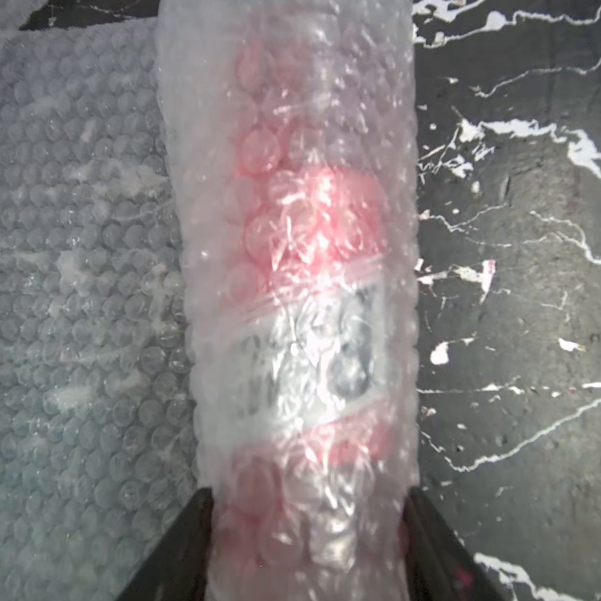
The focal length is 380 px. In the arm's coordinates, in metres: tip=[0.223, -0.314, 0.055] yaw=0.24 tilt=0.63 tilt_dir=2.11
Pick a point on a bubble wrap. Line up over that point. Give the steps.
Bubble wrap: at (37, 287)
Going straight down, the gripper lands at: (337, 458)
Offset right in the image ≈ -0.135 m
Offset up in the image ≈ 0.064 m
Image right, in the arm's axes = (cos(yaw), sin(yaw)) = (cos(0.24), sin(0.24)) = (0.971, 0.238)
Image up, in the arm's axes = (-sin(yaw), cos(yaw)) = (-0.238, 0.971)
Move = offset right × image right + offset up × image up = -0.135 × (0.971, 0.238) + 0.064 × (-0.238, 0.971) = (-0.146, 0.030) m
New position = tip + move = (0.223, -0.314) + (-0.146, 0.030) = (0.077, -0.284) m
Distance to move = √((-0.146)² + 0.030²) = 0.149 m
Lined up already (within 0.02 m)? 0.149 ≥ 0.02, so no
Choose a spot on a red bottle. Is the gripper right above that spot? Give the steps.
Red bottle: at (311, 258)
Going straight down, the gripper lands at: (337, 458)
Offset right in the image ≈ 0.004 m
Offset up in the image ≈ 0.057 m
Image right, in the arm's axes = (cos(yaw), sin(yaw)) = (cos(0.24), sin(0.24)) = (0.971, 0.238)
Image up, in the arm's axes = (-sin(yaw), cos(yaw)) = (-0.238, 0.971)
Move = offset right × image right + offset up × image up = 0.004 × (0.971, 0.238) + 0.057 × (-0.238, 0.971) = (-0.010, 0.056) m
New position = tip + move = (0.223, -0.314) + (-0.010, 0.056) = (0.213, -0.258) m
Distance to move = √((-0.010)² + 0.056²) = 0.057 m
Lined up (within 0.02 m)? 0.057 ≥ 0.02, so no
